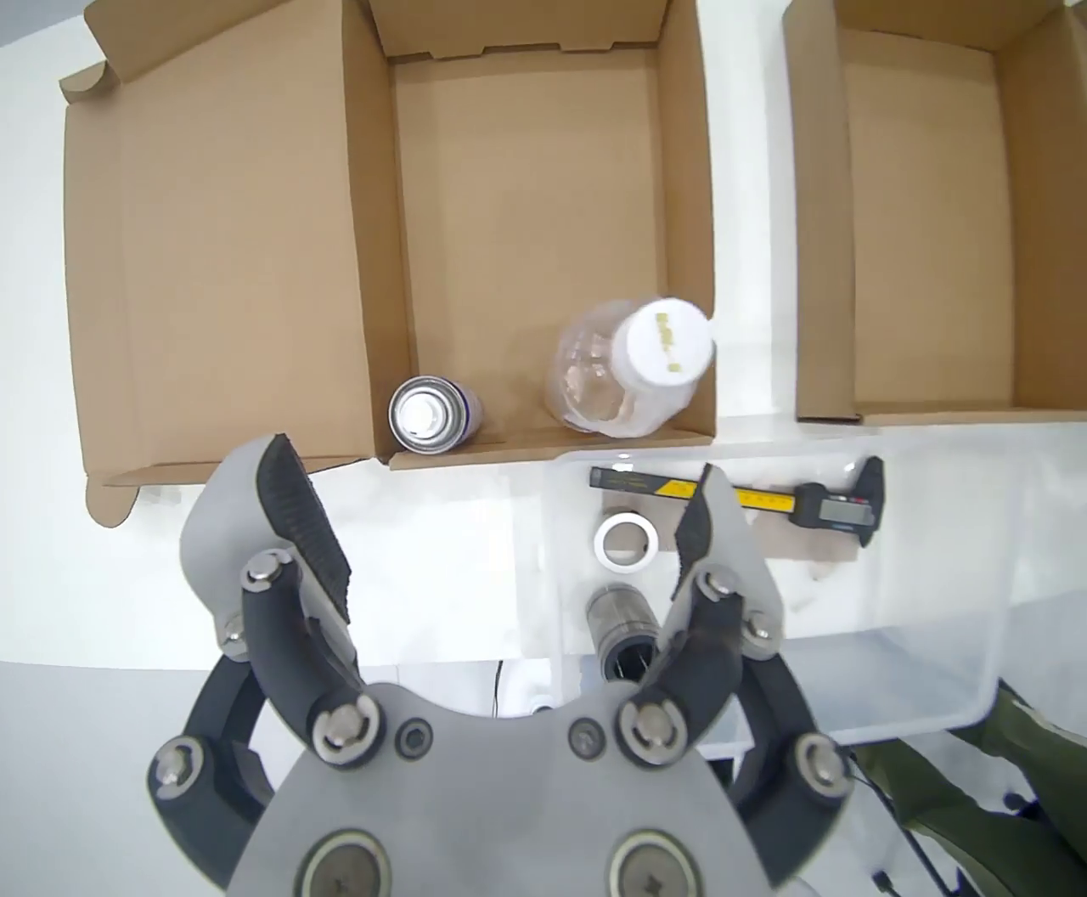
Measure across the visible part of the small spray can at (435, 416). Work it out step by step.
Real size ≈ 4.3 cm
Edges: (435, 376), (435, 454)
Apparent size = 454 − 376 = 78 px
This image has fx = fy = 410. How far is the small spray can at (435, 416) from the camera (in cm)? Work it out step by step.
Distance = focal length × real size ÷ apparent size = 410 × 4.3 ÷ 78 = 22.6 cm
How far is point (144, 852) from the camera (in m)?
1.227
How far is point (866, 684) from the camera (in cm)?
28.2
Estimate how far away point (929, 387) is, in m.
0.310
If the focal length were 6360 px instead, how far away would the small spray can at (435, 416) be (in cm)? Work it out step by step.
Distance = focal length × real size ÷ apparent size = 6360 × 4.3 ÷ 78 = 350.6 cm
